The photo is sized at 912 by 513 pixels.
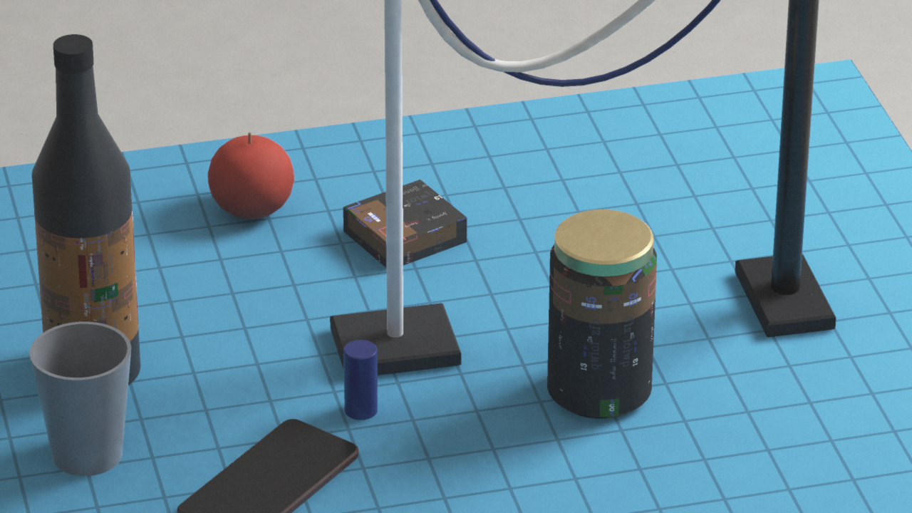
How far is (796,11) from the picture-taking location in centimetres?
287.1

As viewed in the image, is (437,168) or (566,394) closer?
(566,394)

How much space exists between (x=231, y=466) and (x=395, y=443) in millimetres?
132

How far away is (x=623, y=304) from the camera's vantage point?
283.5cm

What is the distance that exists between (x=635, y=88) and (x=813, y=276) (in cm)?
35.1

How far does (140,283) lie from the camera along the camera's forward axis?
305.5 cm

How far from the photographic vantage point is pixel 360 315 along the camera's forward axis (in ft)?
9.81

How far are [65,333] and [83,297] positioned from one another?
0.155 ft

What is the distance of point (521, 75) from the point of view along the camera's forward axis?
2.86 m

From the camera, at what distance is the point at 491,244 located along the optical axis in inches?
122.27

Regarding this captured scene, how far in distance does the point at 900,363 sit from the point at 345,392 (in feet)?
1.48

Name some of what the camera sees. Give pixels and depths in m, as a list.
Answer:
- cup (83, 394): 2.780 m
- cylinder (360, 380): 2.875 m

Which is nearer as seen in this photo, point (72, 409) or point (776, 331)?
point (72, 409)

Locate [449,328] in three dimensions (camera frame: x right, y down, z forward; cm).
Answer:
(-0.5, 5.8, 297.7)

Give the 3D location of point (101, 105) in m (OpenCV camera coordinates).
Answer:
(-0.491, -0.209, 5.097)

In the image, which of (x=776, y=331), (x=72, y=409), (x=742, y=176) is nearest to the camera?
(x=72, y=409)

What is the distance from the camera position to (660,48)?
287.3cm

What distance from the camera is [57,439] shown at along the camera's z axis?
2.82 meters
